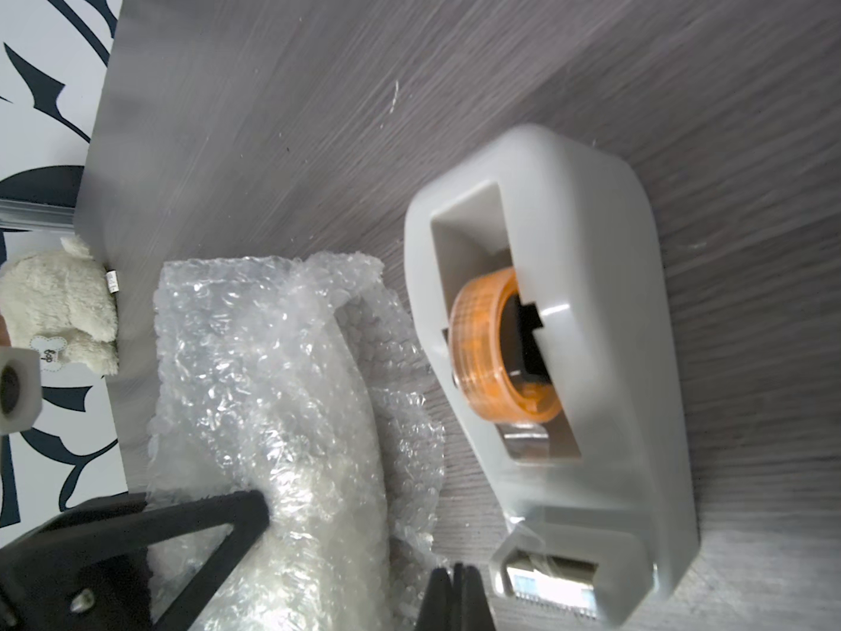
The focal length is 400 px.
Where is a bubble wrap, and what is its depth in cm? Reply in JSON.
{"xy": [296, 376], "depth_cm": 16.2}
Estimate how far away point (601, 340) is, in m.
0.09
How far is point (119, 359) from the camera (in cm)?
60.0
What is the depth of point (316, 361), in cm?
16.3
